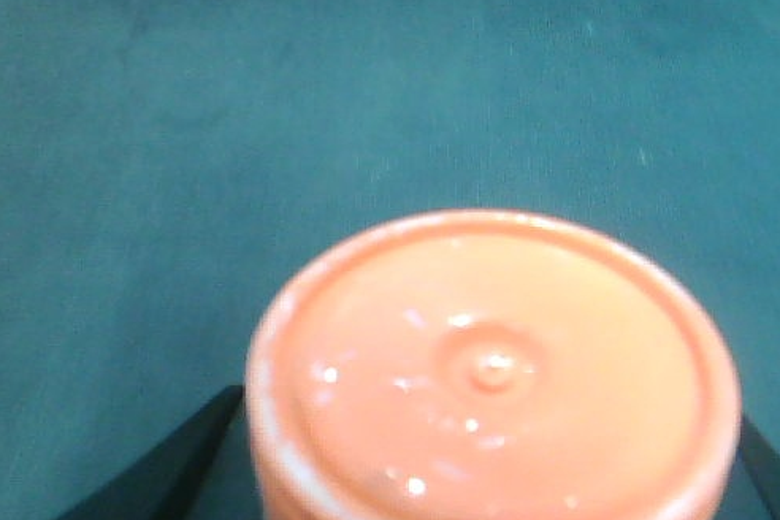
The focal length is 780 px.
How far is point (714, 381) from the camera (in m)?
0.08
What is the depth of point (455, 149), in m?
0.45
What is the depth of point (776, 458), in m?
0.10
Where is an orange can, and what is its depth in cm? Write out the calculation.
Position in the image: (495, 403)
Edge pixels: (249, 418), (737, 418)
Size in the image = 737 − 249 = 488 px
Actual size ≈ 4.9 cm
Depth = focal length × actual size / size in the image = 780 × 4.9 / 488 = 7.8 cm
